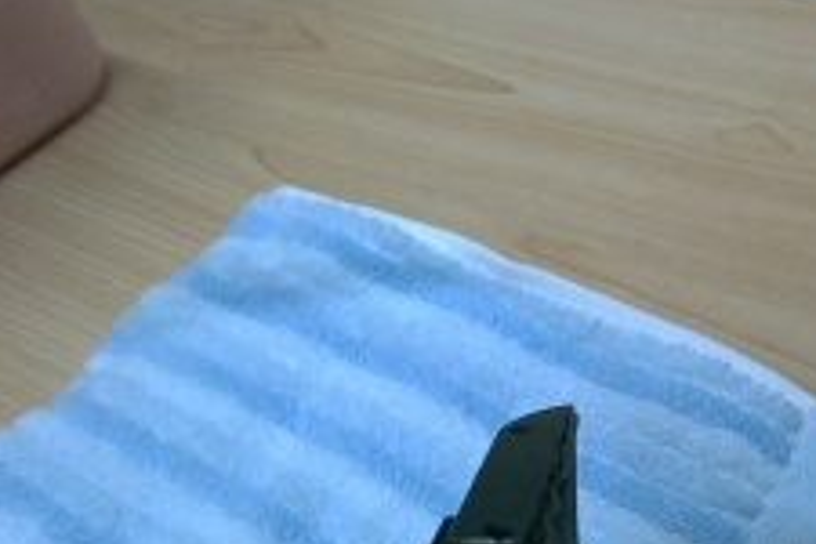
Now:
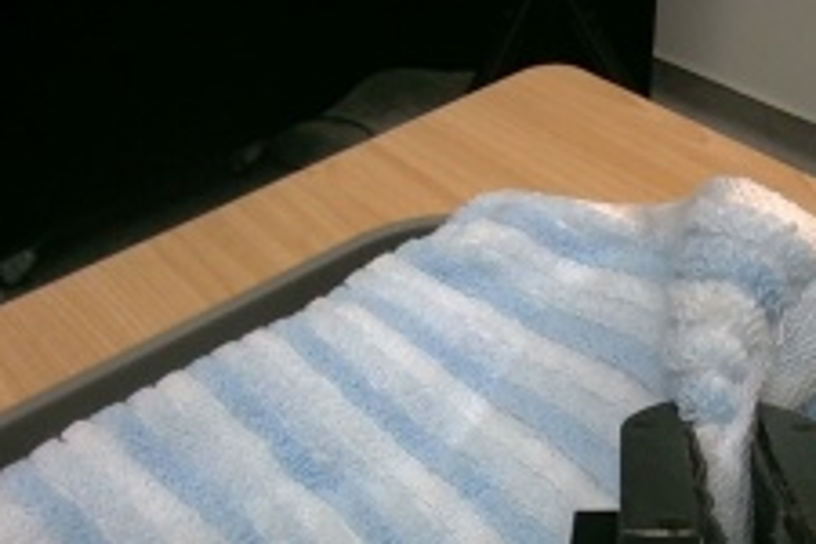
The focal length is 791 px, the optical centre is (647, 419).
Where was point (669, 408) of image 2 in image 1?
moved
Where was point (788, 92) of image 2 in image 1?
out of view
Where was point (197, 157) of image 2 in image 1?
out of view
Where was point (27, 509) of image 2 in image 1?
out of view
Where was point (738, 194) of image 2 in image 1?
out of view
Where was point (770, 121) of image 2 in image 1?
out of view
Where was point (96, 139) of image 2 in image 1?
out of view
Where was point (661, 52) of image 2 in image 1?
out of view
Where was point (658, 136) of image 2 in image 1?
out of view
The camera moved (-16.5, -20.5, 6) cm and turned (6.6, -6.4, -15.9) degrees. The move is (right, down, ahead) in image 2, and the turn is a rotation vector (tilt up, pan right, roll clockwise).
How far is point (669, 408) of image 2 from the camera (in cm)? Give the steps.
Same point in image 1: it moved, so can't triangulate
Depth by eye ≈ 11.4 cm
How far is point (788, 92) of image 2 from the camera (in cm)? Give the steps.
Same point in image 1: out of view, so can't triangulate
Depth by eye ≈ 142.4 cm
